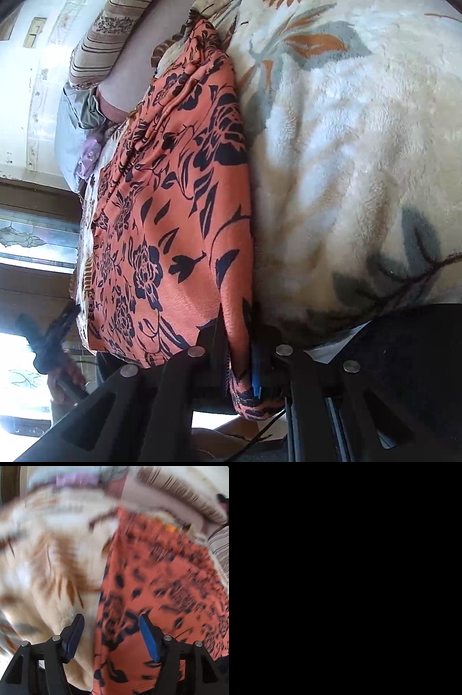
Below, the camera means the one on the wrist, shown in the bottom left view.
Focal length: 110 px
- I wonder if the spot at (x=133, y=616) is further away from the camera than the spot at (x=159, y=522).
- No.
- At what distance from the camera does the spot at (x=159, y=584) appear? Measure in cm.
- Around 18.9 cm.
- Say which is more distant from the camera: the spot at (x=58, y=629) or the spot at (x=137, y=648).
- The spot at (x=137, y=648) is farther.
- Depth of the spot at (x=50, y=630) from the viewer? Measure in cm.
- Close to 10.0 cm.
